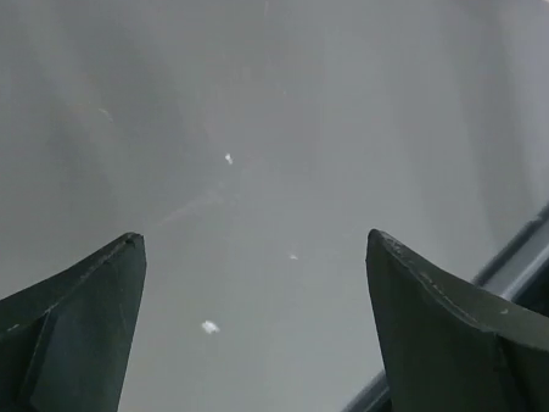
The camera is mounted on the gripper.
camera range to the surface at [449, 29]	317 millimetres.
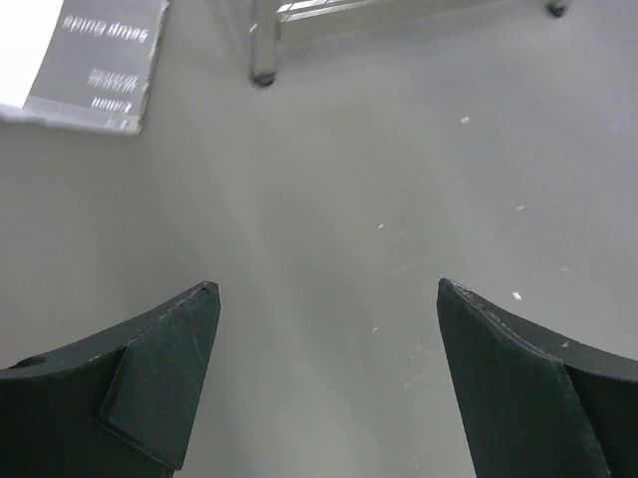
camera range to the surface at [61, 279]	300 millimetres.
